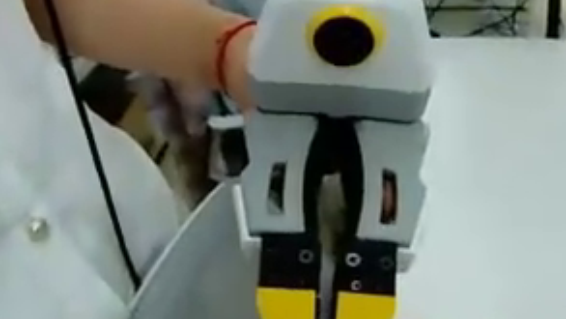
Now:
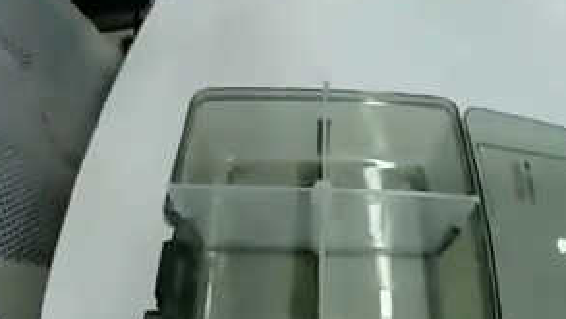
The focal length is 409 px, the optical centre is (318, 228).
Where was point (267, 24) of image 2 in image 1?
[440, 250]
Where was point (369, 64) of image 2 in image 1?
[513, 282]
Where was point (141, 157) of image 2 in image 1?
out of view
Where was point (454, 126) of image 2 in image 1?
out of view
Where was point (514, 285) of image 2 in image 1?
out of view
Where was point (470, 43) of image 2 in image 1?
out of view
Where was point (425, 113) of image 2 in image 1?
out of view
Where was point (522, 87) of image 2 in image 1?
out of view
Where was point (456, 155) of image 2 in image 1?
out of view
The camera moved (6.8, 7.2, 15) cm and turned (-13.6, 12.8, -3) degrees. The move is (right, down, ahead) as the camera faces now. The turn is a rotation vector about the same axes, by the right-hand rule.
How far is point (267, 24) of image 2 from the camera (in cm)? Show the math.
Same point in image 1: (440, 250)
Lens distortion: too large to triangulate
Estimated depth ≈ 25.9 cm
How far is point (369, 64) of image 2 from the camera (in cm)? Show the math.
Same point in image 1: (513, 282)
Lens distortion: too large to triangulate
Estimated depth ≈ 24.1 cm
